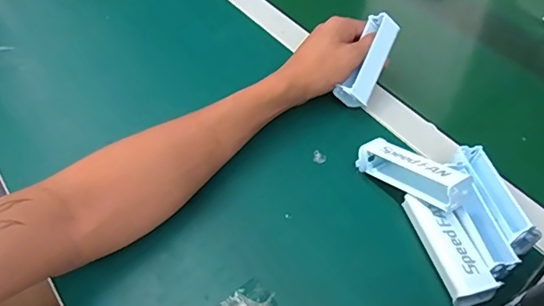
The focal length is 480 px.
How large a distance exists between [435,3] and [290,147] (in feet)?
3.78

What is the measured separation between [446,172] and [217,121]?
0.671ft

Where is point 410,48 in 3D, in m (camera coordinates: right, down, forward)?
(0.443, -0.335, 1.528)

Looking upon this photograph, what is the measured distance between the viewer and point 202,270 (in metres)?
0.40

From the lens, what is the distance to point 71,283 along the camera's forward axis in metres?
0.38

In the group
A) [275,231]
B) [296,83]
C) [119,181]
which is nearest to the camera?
[119,181]

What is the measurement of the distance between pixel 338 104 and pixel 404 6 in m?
1.08

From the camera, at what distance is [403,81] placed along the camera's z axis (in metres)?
1.57

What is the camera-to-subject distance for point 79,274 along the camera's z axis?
38.7 centimetres

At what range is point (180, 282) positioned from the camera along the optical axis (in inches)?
15.60

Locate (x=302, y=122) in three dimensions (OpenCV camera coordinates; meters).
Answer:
(0.032, -0.033, 0.506)

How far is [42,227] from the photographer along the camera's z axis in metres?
0.33

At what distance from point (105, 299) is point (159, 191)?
9.5 centimetres

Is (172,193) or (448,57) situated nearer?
(172,193)

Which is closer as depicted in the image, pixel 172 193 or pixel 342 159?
pixel 172 193

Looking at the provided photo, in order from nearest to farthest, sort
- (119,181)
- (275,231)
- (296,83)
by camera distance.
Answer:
(119,181) < (275,231) < (296,83)

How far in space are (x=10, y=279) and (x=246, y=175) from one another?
0.22m

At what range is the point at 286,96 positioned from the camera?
0.48 meters

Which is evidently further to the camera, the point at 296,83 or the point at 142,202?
the point at 296,83

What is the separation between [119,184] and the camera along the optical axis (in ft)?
1.25

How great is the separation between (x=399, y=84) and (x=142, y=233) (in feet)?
4.33

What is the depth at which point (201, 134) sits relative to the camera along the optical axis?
426mm

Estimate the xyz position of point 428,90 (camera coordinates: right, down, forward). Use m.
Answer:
(0.508, -0.205, 1.553)
